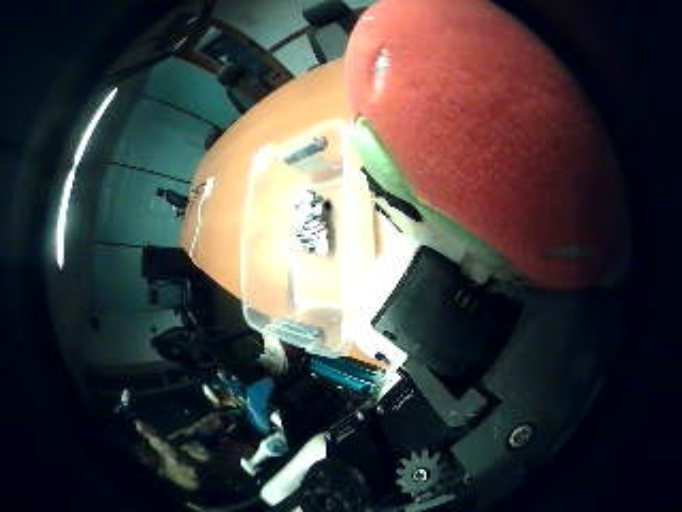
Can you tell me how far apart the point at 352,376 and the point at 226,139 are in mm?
1905

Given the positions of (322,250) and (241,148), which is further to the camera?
(241,148)

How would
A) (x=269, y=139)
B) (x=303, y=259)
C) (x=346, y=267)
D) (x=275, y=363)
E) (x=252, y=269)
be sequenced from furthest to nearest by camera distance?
1. (x=275, y=363)
2. (x=269, y=139)
3. (x=303, y=259)
4. (x=252, y=269)
5. (x=346, y=267)

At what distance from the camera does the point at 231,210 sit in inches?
31.36

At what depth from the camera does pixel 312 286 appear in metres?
0.471

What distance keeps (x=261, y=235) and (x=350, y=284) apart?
12.07 inches

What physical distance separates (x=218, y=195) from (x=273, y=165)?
0.872 metres

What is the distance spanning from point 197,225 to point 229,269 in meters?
0.851

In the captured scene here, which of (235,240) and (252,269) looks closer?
(252,269)

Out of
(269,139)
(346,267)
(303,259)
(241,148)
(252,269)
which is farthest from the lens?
(241,148)

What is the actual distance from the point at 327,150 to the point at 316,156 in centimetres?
3.6

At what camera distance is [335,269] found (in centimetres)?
43.9

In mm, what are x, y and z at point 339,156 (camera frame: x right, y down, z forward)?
(4, -235, 365)

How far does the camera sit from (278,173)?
1.421ft

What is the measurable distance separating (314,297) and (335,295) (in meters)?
0.073

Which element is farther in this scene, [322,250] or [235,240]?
[235,240]

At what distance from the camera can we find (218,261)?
0.835 metres

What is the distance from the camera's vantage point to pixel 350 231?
0.793 feet

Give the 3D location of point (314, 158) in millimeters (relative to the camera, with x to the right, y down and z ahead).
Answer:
(-62, -238, 377)

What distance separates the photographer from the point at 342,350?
0.749 ft

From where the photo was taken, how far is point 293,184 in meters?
0.498

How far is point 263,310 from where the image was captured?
15.28 inches

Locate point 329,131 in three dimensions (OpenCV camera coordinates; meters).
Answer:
(-0.019, -0.253, 0.290)
